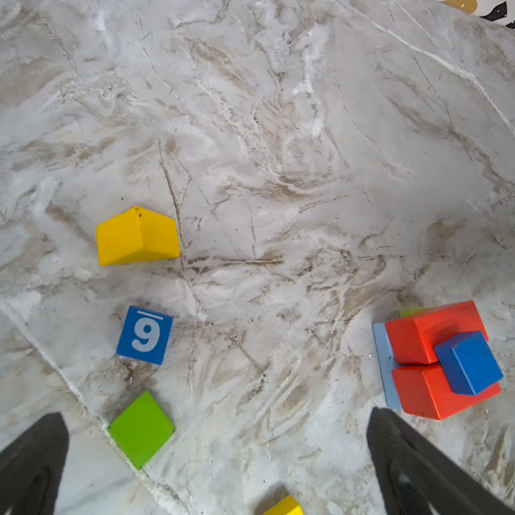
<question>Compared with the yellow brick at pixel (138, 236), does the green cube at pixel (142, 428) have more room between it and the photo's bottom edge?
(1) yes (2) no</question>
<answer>2</answer>
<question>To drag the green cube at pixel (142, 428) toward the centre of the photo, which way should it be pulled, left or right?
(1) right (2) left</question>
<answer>1</answer>
